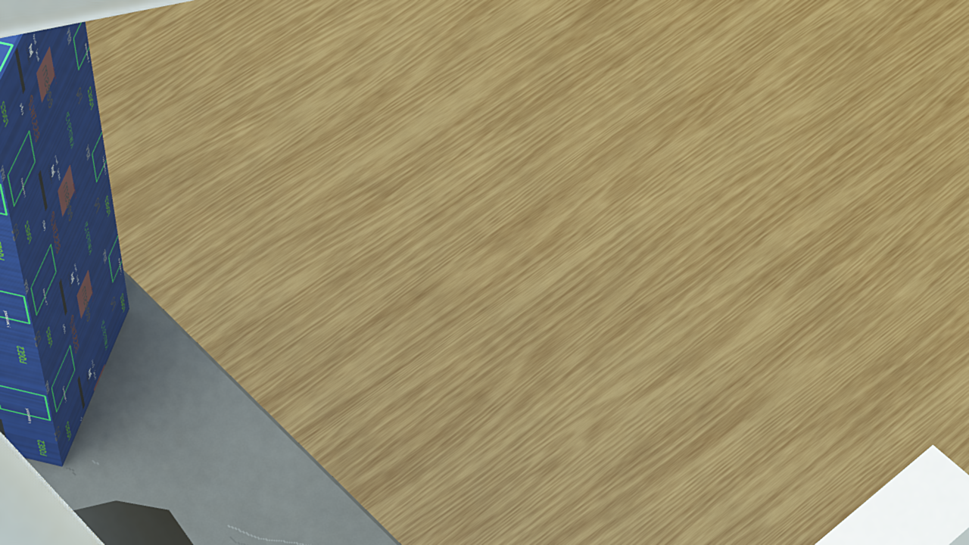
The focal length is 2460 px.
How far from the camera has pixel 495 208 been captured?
2.067 metres

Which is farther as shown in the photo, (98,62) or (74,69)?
(98,62)

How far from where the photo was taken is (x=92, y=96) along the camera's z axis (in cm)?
80.1

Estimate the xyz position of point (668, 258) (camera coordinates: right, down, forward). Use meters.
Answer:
(0.153, -0.012, 2.040)

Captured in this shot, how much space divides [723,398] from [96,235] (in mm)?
1170

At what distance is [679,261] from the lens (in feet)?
6.688

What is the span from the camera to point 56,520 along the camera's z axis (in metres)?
0.493

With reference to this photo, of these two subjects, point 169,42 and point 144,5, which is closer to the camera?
point 144,5

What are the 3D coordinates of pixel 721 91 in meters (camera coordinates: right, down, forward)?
(0.208, -0.159, 2.151)

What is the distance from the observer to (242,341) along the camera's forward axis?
1979mm

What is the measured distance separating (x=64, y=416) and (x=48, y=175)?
0.364 feet

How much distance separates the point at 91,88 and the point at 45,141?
4.1 centimetres

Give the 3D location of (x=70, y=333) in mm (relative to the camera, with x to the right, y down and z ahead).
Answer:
(-141, 21, 834)

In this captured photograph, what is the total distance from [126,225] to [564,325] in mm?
375

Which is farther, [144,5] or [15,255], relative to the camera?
[15,255]

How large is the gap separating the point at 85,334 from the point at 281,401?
1.097 m

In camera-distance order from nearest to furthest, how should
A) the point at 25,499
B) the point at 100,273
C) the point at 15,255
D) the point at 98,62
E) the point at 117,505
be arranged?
1. the point at 25,499
2. the point at 117,505
3. the point at 15,255
4. the point at 100,273
5. the point at 98,62

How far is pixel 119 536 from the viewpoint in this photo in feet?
2.027

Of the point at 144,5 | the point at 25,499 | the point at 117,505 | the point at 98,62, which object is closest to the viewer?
the point at 144,5

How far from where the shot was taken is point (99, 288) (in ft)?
2.811

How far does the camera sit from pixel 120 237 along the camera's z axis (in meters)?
2.038

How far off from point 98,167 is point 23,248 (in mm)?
67

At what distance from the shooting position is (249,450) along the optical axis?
0.867 m
